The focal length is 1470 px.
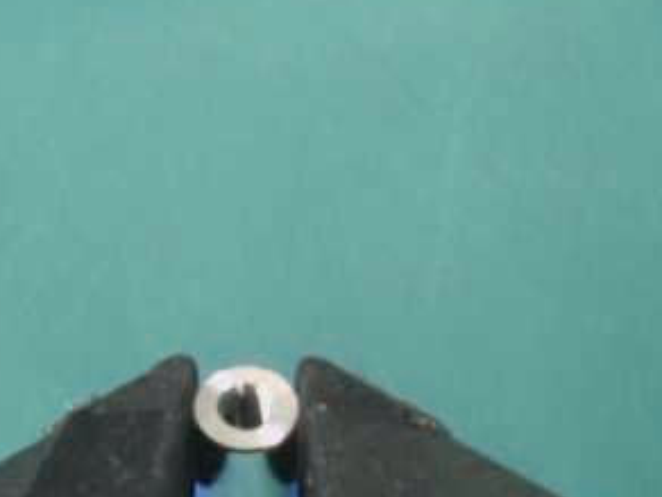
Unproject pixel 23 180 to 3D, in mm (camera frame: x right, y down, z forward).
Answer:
(-60, -13, 288)

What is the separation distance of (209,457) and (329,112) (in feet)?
0.55

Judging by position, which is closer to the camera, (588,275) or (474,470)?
(474,470)

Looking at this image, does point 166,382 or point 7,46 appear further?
point 7,46

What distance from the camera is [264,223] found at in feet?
0.93

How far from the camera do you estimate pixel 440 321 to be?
271 millimetres

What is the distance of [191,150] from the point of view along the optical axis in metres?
0.29

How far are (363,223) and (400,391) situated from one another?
3.7 centimetres

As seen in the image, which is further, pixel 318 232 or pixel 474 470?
pixel 318 232

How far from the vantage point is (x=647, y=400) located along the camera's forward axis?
0.26 meters

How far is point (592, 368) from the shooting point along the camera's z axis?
0.874ft

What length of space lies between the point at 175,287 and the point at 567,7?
10.5 cm

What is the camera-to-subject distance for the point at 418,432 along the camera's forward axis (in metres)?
0.13

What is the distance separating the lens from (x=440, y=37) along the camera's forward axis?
0.31 metres

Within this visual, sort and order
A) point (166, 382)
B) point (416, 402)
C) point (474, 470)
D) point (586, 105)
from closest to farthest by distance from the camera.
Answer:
1. point (474, 470)
2. point (166, 382)
3. point (416, 402)
4. point (586, 105)

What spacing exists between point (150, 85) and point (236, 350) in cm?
6.6

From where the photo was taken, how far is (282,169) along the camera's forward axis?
0.29 m

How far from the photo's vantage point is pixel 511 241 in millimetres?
282

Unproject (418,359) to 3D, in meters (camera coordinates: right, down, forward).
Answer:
(0.016, 0.020, 0.267)

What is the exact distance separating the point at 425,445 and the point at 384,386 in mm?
140

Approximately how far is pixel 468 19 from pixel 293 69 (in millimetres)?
39

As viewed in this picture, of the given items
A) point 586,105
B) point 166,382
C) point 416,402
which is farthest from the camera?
point 586,105

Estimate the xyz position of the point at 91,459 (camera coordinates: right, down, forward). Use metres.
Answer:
(-0.019, 0.017, 0.118)
